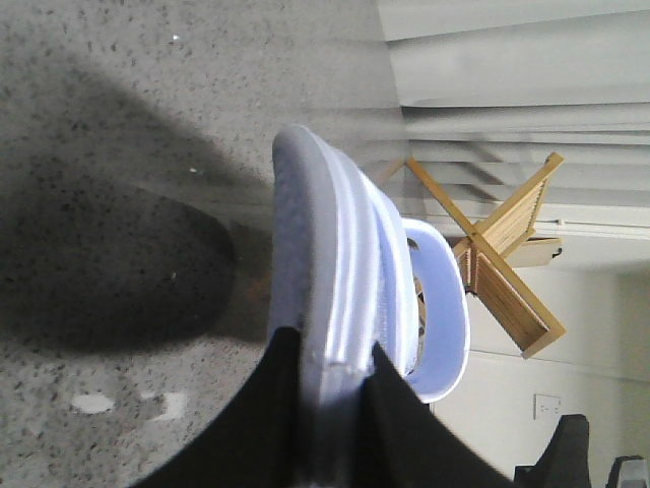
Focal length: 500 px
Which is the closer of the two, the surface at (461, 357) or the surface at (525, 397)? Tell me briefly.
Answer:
The surface at (461, 357), by the look of it.
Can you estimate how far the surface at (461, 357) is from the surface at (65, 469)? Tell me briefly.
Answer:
It comes to 145 millimetres.
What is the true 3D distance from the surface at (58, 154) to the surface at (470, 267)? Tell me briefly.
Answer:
They're about 930 millimetres apart.
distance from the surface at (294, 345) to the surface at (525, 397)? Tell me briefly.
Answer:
I get 1879 millimetres.
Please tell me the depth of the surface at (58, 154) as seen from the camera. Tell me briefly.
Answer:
169 millimetres.
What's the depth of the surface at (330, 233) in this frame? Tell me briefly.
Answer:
101 millimetres from the camera.
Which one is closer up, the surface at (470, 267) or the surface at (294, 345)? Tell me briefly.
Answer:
The surface at (294, 345) is in front.
